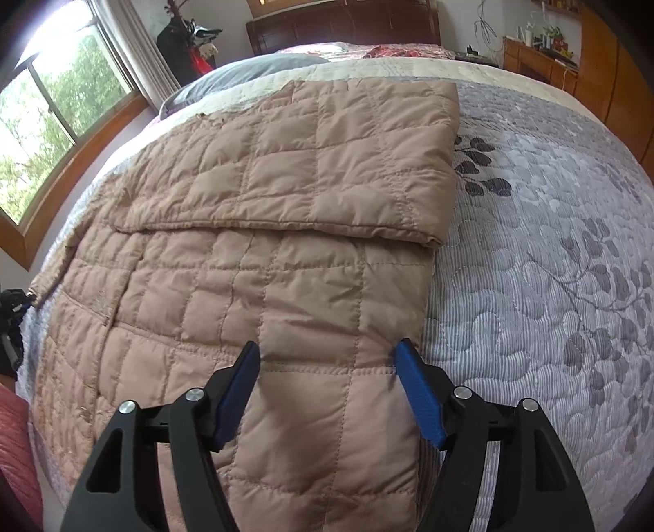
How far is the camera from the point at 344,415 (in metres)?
0.091

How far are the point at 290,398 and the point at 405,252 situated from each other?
90 millimetres

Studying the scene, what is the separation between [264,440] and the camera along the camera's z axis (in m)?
0.092

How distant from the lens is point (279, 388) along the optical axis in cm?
10.3

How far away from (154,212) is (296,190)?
6.03 inches

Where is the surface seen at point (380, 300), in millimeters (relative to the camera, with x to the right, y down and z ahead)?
(25, 11, 114)

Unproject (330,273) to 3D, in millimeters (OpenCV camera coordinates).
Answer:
(2, -2, 125)

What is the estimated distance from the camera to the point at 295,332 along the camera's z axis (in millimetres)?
114

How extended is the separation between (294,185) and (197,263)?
0.270 ft

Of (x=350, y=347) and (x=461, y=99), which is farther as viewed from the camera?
(x=461, y=99)

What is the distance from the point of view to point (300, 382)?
10.2 cm

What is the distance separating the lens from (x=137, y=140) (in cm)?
52.2

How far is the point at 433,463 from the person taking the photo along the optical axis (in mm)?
84

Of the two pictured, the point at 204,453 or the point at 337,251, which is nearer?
the point at 204,453

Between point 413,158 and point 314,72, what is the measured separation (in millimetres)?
411

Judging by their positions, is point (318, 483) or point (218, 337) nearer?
point (318, 483)

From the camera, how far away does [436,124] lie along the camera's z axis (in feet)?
0.465
